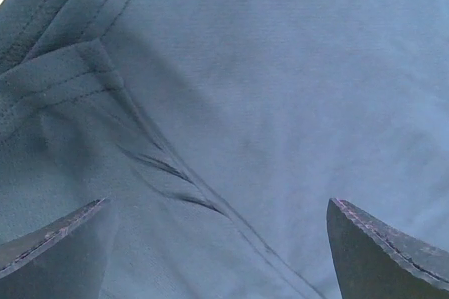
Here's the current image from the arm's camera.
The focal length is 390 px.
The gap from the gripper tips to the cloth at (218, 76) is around 0.065 m.
